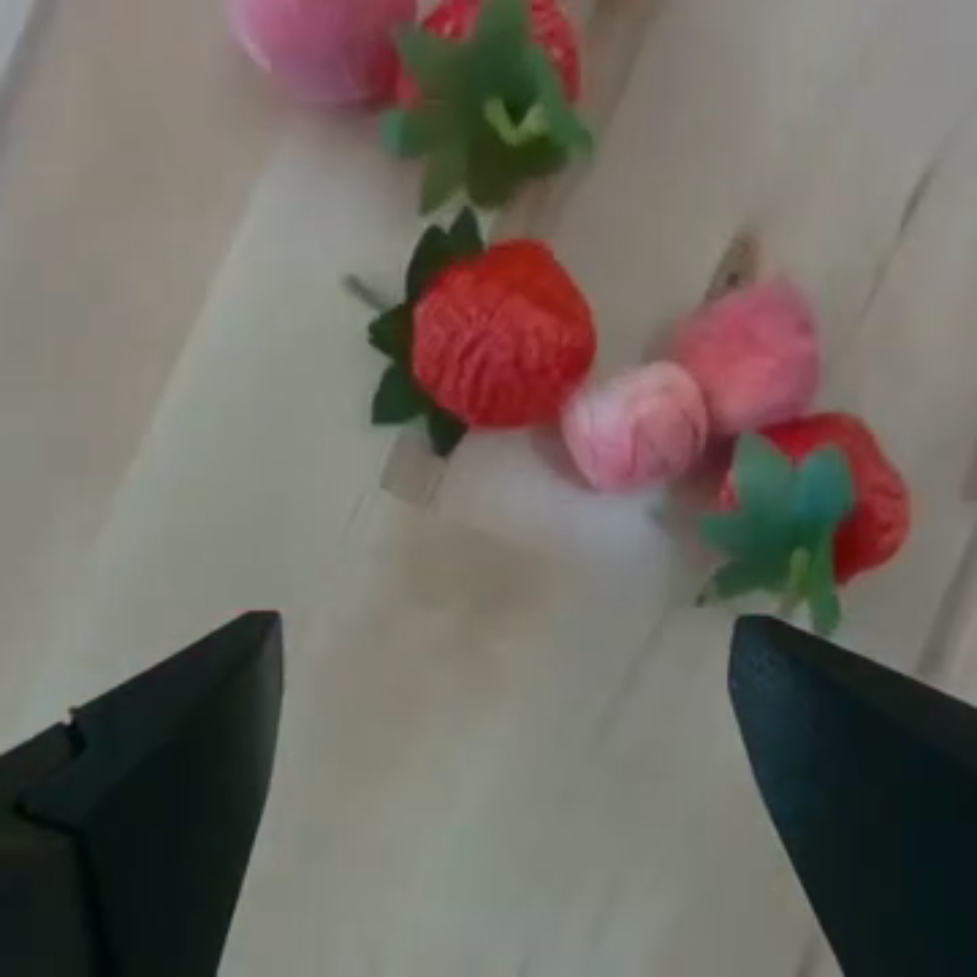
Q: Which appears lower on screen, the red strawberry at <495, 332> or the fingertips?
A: the fingertips
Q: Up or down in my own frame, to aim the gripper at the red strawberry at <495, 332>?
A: up
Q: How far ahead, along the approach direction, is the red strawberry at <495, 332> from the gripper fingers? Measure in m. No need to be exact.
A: 0.05
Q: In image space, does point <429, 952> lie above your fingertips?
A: no
